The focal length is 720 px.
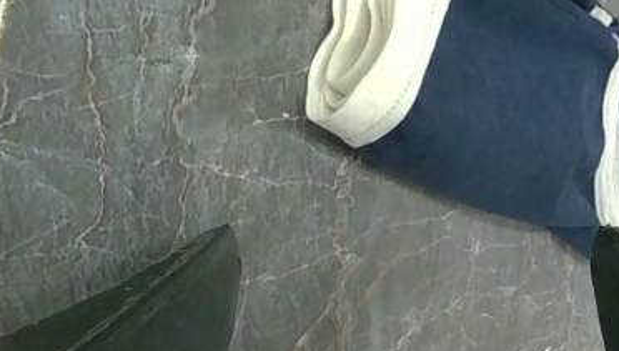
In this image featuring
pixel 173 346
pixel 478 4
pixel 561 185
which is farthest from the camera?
pixel 561 185

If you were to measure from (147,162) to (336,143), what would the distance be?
0.173 ft

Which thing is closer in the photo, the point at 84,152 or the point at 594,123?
the point at 84,152

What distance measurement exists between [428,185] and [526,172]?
1.23 inches

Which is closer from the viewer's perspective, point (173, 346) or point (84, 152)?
point (173, 346)

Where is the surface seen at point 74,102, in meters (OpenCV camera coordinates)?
(-0.043, -0.014, 0.142)

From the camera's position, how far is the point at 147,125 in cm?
15.2

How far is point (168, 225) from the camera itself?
0.16 meters

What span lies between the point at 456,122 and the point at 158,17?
0.260 feet

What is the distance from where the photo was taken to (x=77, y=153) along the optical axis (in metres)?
0.14

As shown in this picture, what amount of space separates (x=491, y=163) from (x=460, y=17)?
1.77 inches

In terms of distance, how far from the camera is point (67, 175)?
14.4cm

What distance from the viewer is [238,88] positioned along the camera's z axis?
0.17 meters

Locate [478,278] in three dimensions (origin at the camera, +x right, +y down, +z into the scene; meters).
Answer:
(0.058, 0.035, 0.241)

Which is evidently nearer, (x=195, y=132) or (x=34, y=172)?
(x=34, y=172)

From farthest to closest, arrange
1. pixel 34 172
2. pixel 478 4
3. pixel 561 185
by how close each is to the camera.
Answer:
pixel 561 185, pixel 478 4, pixel 34 172

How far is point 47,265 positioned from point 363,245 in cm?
8.5

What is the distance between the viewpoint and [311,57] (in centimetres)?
17.7

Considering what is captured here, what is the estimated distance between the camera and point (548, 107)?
0.688ft

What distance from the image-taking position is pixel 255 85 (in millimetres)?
168

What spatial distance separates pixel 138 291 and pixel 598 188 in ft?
0.63

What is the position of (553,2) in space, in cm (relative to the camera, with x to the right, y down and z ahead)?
(7.2, -5.1, 20.3)

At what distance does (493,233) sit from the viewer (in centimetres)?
24.3
